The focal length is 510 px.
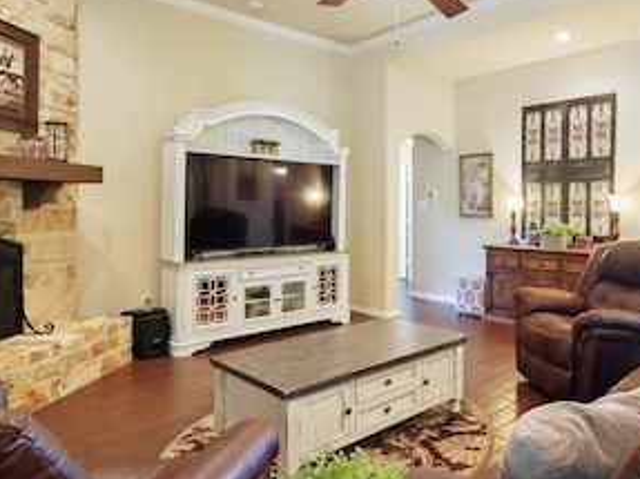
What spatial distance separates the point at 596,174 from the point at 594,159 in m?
0.17

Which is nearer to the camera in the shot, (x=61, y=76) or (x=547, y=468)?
(x=547, y=468)

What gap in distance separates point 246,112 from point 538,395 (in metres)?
3.63

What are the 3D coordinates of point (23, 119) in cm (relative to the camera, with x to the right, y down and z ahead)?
(-192, -87, 425)

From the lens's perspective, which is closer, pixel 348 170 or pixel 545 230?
pixel 545 230

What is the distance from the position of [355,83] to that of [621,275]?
4.09 m

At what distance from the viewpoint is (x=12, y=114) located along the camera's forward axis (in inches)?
164

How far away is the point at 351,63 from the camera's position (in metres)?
6.25

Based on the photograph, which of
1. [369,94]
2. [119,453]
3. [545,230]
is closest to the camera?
[119,453]

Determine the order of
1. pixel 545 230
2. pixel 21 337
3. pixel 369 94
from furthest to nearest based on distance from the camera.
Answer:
pixel 369 94
pixel 545 230
pixel 21 337

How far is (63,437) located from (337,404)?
1612 mm

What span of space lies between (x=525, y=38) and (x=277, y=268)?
10.8 feet

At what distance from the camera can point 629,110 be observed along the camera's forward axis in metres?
4.46

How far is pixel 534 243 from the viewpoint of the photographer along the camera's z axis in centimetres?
520

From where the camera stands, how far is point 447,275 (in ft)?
21.5

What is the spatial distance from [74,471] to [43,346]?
10.1ft

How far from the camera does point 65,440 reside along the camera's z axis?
326 cm

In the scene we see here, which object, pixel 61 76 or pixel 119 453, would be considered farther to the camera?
pixel 61 76

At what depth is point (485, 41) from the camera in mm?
4702

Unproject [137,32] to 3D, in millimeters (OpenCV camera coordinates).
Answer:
(-1468, -1845, 5024)

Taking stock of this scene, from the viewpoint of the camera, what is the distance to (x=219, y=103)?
5.50 meters

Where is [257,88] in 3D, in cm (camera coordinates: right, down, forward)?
(-54, -162, 572)

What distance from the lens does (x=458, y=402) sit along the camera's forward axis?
300 cm
